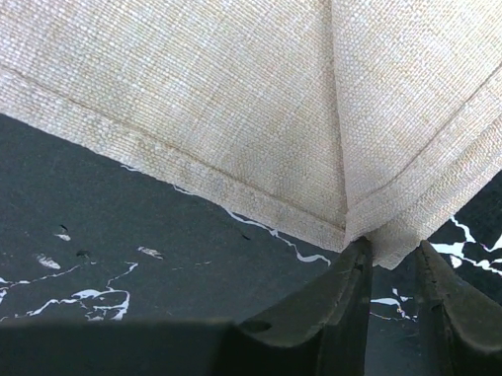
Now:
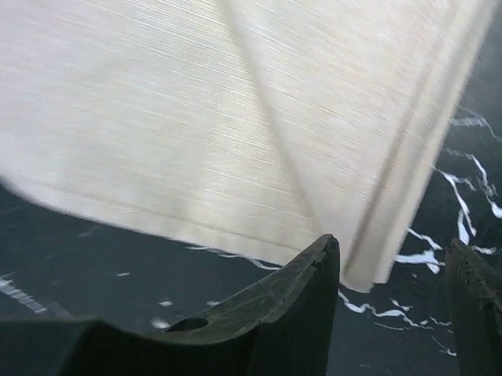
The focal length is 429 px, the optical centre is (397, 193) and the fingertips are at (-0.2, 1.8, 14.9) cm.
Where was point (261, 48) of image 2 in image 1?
out of view
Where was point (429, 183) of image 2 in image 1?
out of view
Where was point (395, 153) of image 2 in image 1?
[494, 123]
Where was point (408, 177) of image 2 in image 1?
[486, 154]
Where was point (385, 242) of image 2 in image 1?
[421, 224]
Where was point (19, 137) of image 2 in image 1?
out of view
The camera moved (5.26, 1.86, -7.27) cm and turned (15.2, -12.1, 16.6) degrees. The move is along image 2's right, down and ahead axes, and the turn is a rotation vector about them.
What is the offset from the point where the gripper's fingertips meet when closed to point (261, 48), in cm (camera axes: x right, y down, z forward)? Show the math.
Match in image 1: out of view, so can't triangulate
Depth by eye: about 18.0 cm
Right of the camera = (x - centre x) * depth / focal length = (261 - 397) * 18.0 / 429 = -5.7 cm
Down from the camera = (y - centre y) * depth / focal length = (48 - 193) * 18.0 / 429 = -6.1 cm
From the fingertips = (right, down, depth) - fingertips = (-5.7, -6.1, 18.0) - (-0.2, 1.8, 14.9) = (-5.5, -7.9, 3.1) cm
Would closing now pinch that exact spot? no
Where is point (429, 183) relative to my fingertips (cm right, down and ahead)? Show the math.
Match in image 1: out of view, so can't triangulate
Depth by eye: about 21.3 cm
Right of the camera = (x - centre x) * depth / focal length = (429 - 397) * 21.3 / 429 = 1.6 cm
Down from the camera = (y - centre y) * depth / focal length = (183 - 193) * 21.3 / 429 = -0.5 cm
From the fingertips = (right, down, depth) - fingertips = (1.6, -0.5, 21.3) - (-0.2, 1.8, 14.9) = (1.8, -2.3, 6.4) cm
Would closing now pinch that exact spot? no
